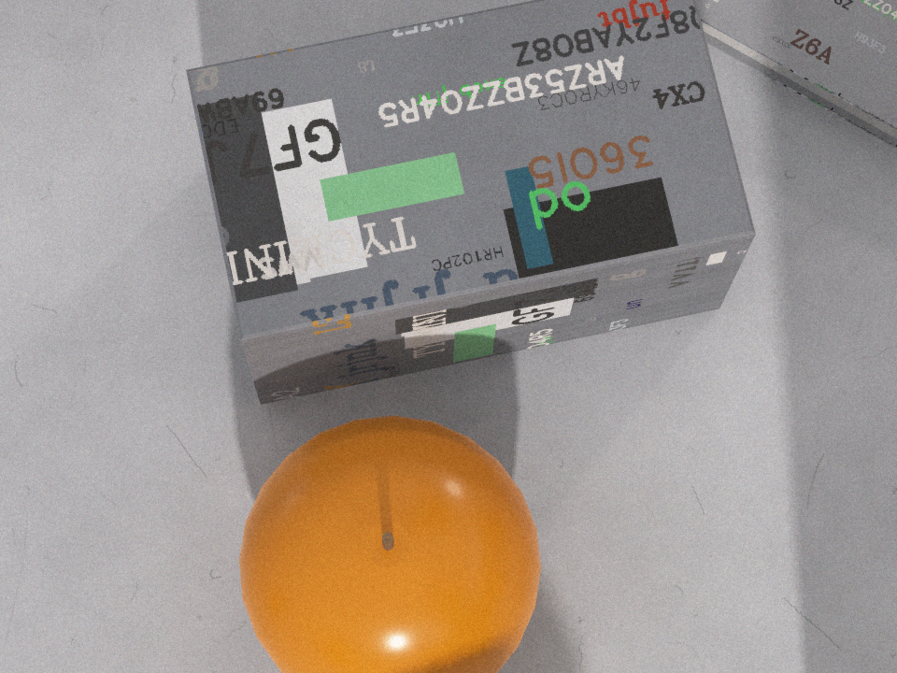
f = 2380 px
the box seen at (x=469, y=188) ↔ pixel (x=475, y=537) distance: 79 mm
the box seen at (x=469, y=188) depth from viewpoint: 542 mm
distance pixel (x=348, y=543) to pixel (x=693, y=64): 136 mm
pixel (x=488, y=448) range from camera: 599 mm
